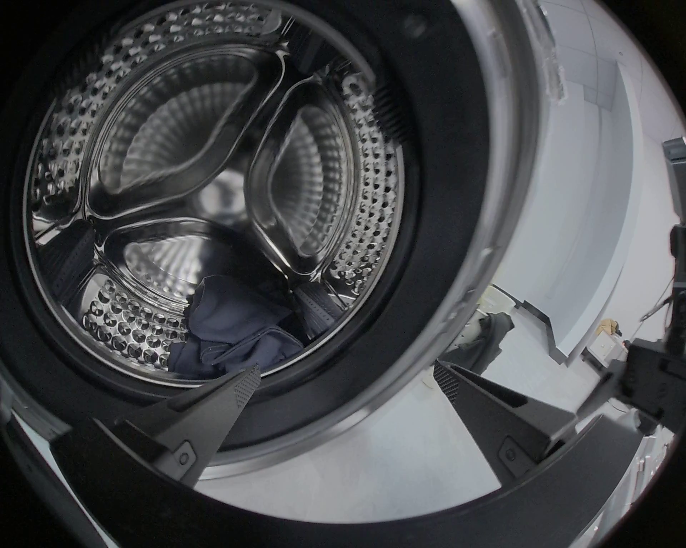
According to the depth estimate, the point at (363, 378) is 16.0 cm from the camera.
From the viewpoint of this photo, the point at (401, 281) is 15.9 cm away.
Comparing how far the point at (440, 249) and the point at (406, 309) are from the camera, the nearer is the point at (440, 249).
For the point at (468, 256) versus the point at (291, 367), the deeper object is the point at (291, 367).
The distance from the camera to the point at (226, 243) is 29.2 cm.
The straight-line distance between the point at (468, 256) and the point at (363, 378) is 13.8 cm.
